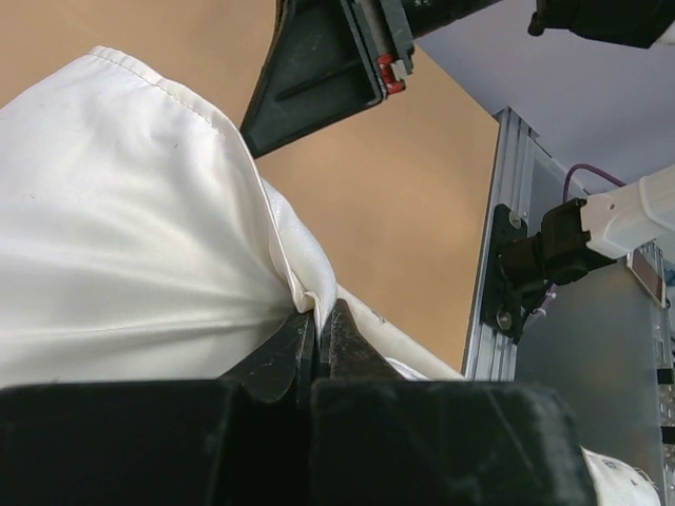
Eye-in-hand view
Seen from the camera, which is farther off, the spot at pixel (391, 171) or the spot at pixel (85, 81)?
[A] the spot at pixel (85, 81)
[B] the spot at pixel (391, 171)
[B] the spot at pixel (391, 171)
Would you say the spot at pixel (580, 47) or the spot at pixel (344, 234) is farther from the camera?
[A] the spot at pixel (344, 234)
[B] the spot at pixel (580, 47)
[B] the spot at pixel (580, 47)
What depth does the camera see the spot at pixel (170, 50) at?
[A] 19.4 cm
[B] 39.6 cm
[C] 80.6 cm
[B] 39.6 cm
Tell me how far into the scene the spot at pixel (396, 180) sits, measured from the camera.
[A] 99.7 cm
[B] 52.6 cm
[B] 52.6 cm
